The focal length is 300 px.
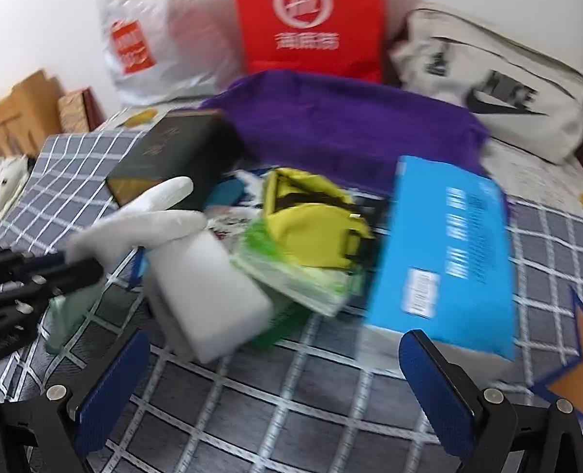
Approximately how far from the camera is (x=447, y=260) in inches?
5.99

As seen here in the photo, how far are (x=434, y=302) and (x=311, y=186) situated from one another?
0.434 feet

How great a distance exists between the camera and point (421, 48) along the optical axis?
355 mm

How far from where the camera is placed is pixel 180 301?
16.5 cm

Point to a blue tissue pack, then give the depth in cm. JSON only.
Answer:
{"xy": [447, 265], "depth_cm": 15.0}

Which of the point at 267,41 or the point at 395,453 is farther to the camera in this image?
the point at 267,41

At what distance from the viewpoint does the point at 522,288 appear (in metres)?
0.195

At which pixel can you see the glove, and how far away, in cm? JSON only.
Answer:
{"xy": [142, 221], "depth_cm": 16.9}

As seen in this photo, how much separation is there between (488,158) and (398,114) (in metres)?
0.141

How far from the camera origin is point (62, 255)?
6.06 inches

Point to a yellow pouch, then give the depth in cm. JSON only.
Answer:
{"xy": [311, 221], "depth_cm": 17.7}

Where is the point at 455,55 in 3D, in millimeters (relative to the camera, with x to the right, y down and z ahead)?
(240, -260, 322)

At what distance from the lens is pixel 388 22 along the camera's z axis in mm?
411

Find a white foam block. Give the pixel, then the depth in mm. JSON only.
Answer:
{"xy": [210, 298], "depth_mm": 167}

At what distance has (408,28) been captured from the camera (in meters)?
0.368

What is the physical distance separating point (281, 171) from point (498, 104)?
34.2 centimetres

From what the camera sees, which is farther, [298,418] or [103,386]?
[298,418]

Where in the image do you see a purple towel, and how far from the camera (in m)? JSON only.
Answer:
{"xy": [345, 120], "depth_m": 0.371}

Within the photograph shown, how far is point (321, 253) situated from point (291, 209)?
3.2 centimetres

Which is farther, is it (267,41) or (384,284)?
(267,41)

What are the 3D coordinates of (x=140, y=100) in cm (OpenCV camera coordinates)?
(-28.6, -26.6, 47.5)

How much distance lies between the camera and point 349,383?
0.164 metres
